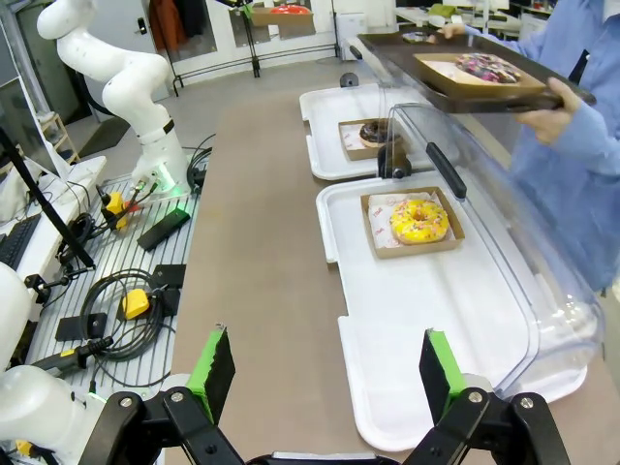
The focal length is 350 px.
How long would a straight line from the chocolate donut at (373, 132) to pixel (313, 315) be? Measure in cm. 46.0 cm.
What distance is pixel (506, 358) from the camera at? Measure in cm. 38.0 cm.
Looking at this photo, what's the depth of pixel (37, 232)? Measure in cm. 87.2 cm.
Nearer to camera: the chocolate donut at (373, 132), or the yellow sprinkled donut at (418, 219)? The yellow sprinkled donut.
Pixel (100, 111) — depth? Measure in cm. 356.1 cm.
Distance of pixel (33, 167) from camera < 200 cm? Yep.
